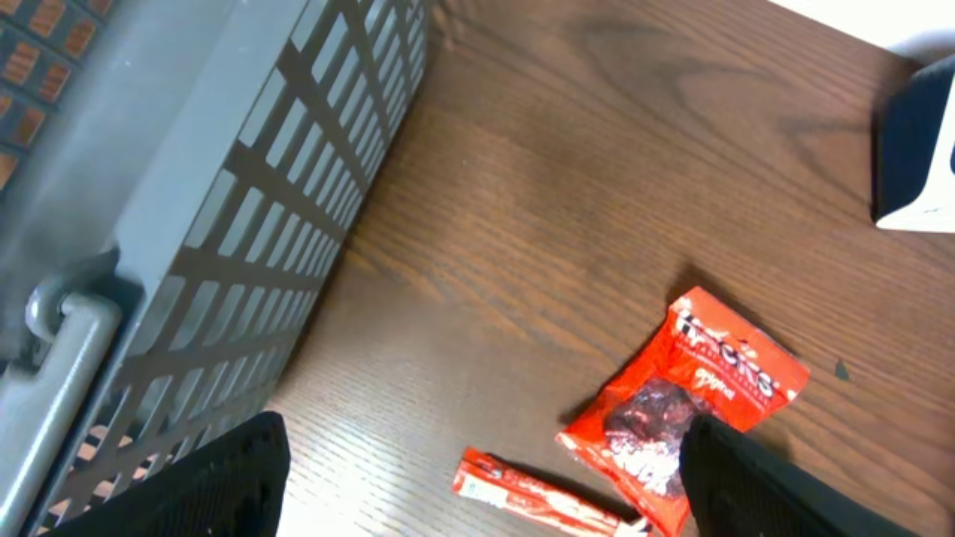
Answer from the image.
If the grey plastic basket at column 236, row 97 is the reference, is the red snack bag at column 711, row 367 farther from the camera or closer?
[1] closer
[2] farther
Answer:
2
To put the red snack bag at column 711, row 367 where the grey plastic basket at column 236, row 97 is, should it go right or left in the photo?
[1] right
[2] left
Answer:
2
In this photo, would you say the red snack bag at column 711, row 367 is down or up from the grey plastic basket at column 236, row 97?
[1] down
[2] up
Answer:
1
